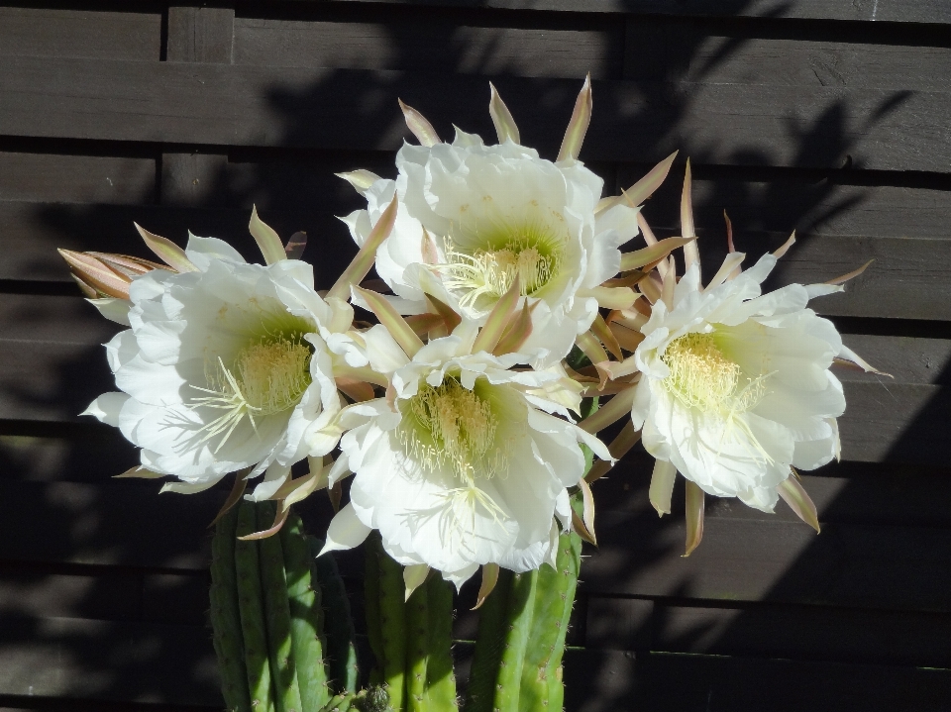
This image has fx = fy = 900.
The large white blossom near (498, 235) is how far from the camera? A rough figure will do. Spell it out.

sixty-five centimetres

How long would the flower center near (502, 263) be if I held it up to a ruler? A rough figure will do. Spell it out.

nine centimetres

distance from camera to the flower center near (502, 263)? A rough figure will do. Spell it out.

sixty-four centimetres

